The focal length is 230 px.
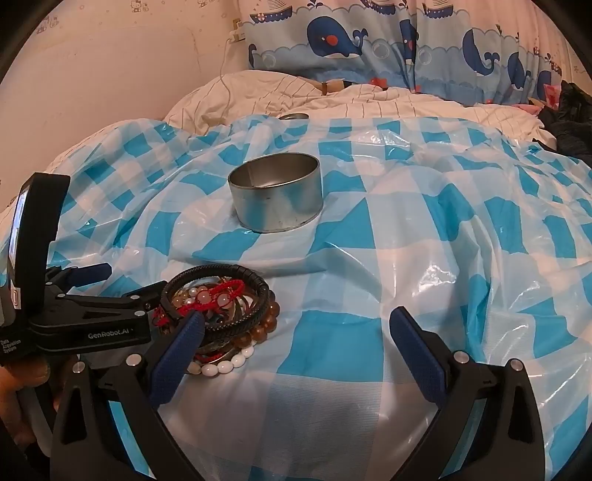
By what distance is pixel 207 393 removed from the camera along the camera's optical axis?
4.17 inches

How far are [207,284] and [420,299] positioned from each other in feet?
0.514

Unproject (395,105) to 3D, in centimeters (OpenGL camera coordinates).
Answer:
(30.6, 44.5, -55.9)

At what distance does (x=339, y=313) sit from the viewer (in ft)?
0.478

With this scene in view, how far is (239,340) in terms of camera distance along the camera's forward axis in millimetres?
131

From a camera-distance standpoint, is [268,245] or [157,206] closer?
[268,245]

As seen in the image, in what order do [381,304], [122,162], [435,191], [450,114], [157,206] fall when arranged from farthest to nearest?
[450,114]
[122,162]
[157,206]
[435,191]
[381,304]

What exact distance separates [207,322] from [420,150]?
34.9cm

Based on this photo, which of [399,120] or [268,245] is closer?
[268,245]

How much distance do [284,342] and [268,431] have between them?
59 millimetres

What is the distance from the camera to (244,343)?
0.431 feet

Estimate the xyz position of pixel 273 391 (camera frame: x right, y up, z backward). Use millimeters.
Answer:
(-12, -74, -100)

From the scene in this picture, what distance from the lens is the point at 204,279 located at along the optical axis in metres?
0.178

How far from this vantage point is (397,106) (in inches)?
21.78

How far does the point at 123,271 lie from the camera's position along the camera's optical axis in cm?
21.4

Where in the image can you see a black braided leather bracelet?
[237, 296]

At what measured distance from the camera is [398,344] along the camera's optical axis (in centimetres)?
9.6

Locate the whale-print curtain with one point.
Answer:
(370, 41)

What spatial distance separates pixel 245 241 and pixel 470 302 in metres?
0.191
